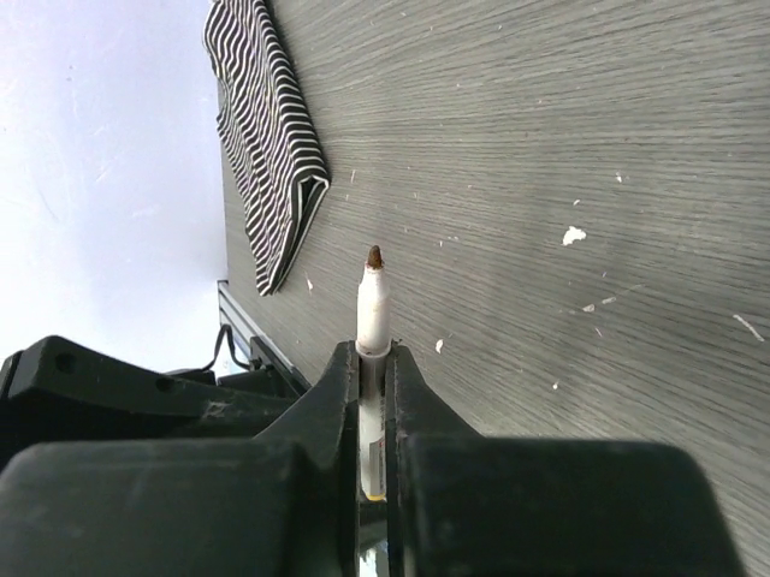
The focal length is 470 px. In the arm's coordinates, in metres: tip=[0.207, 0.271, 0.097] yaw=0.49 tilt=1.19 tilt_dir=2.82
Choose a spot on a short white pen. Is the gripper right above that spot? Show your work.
Short white pen: at (373, 335)
Spot straight below the gripper: (556, 323)
Gap right in the image ≈ 0.022 m (as if seen from straight overhead; perspective puts the point's pixel left of the landing spot)
Gap up in the image ≈ 0.010 m (as if seen from straight overhead; perspective puts the point's pixel below the landing spot)
Image right, in the arm's axes = (cos(yaw), sin(yaw)) = (cos(0.49), sin(0.49)) = (0.882, 0.471)
Image up, in the arm's axes = (-sin(yaw), cos(yaw)) = (-0.471, 0.882)
Move = gap right × image right + gap up × image up = 0.022 × (0.882, 0.471) + 0.010 × (-0.471, 0.882) = (0.015, 0.019) m
New position = tip + move = (0.207, 0.271) + (0.015, 0.019) = (0.222, 0.290) m
Length of the move = √(0.015² + 0.019²) = 0.024 m
Lined up (within 0.02 m)? 0.024 ≥ 0.02, so no
